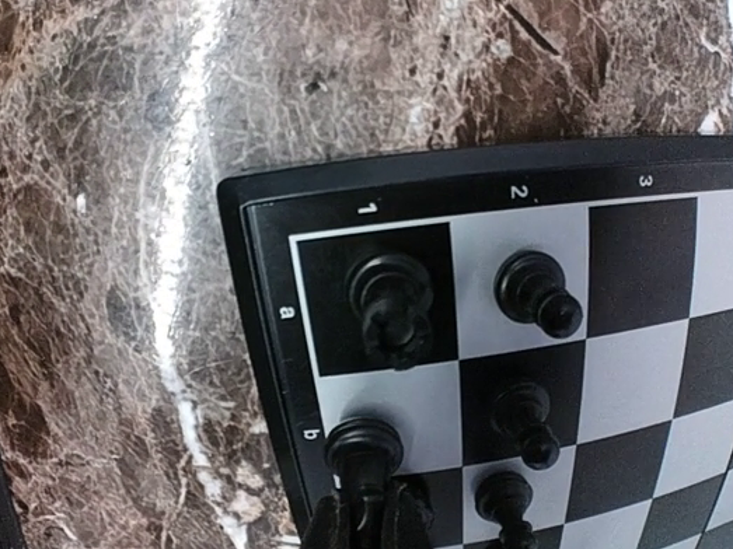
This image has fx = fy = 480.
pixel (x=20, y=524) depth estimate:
146 mm
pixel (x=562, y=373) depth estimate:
108 mm
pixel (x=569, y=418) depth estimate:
112 mm
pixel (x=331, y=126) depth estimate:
106 mm
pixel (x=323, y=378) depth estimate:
107 mm
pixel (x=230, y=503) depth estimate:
139 mm
